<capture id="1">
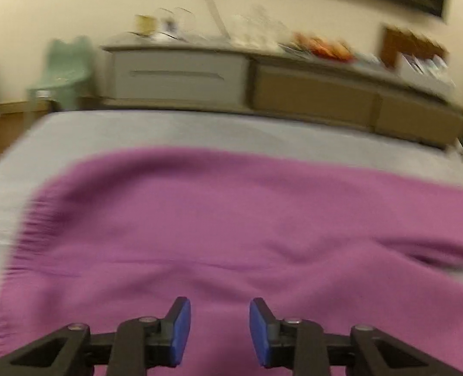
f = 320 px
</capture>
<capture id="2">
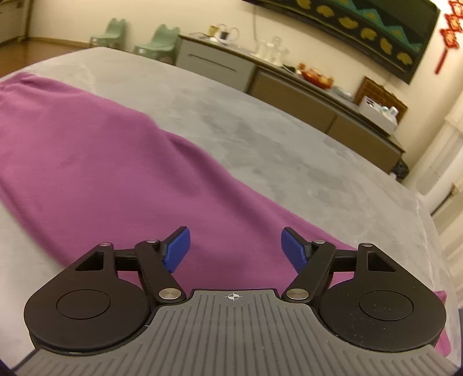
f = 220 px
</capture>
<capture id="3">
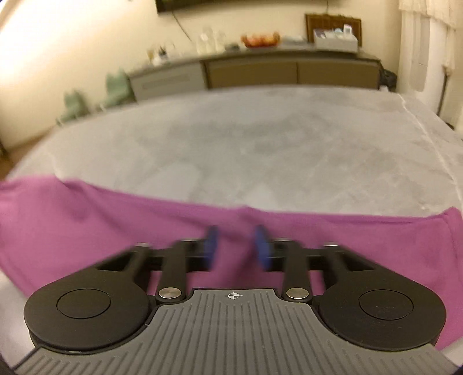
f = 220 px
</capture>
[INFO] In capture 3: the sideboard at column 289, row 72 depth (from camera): 4 ft.
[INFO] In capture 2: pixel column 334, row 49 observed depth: 4 ft.
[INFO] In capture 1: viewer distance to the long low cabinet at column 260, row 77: 4 ft.
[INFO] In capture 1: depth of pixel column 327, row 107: 4 ft.
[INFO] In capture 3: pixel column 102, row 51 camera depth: 5 ft.
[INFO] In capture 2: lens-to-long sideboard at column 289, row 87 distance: 4 ft.
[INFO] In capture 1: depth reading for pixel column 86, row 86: 5 ft.
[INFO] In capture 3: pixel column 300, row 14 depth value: 4 ft.
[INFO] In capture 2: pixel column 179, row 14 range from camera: 4 ft.
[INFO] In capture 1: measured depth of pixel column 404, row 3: 4 ft.
